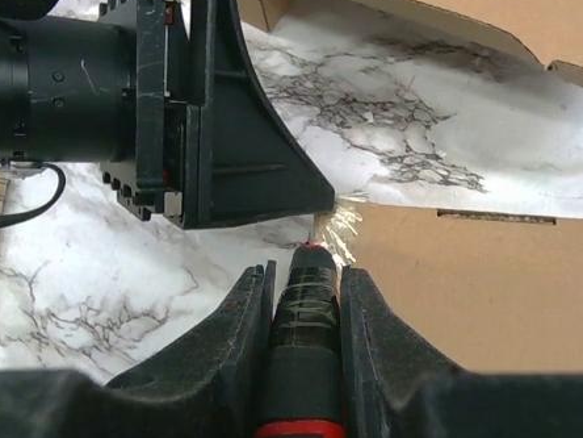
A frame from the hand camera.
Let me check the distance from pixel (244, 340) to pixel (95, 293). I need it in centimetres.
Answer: 27.2
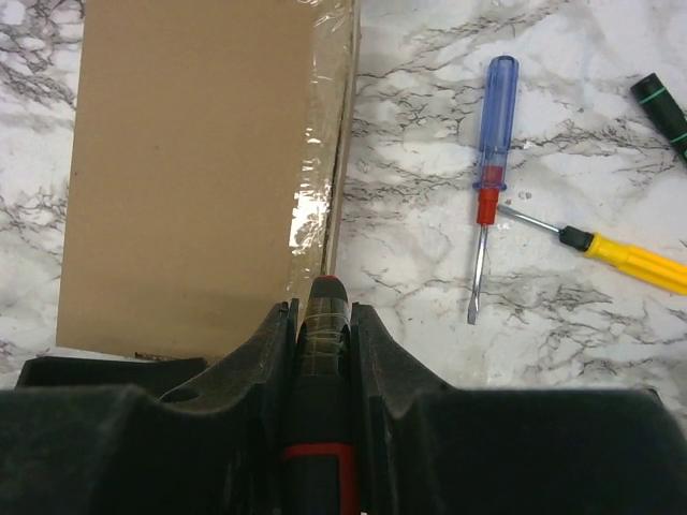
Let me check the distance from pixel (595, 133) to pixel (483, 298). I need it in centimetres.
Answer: 14.7
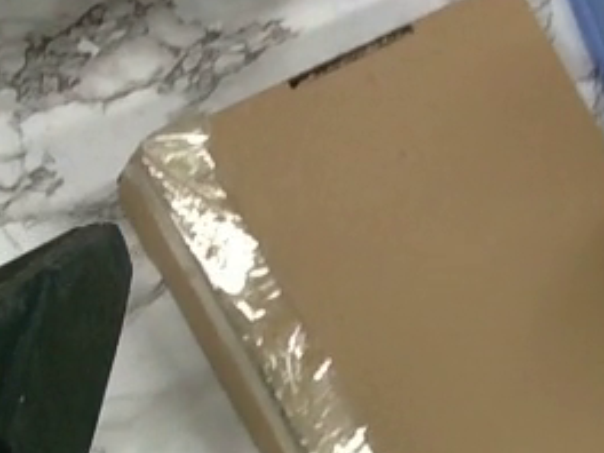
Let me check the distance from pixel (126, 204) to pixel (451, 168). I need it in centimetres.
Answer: 12.6
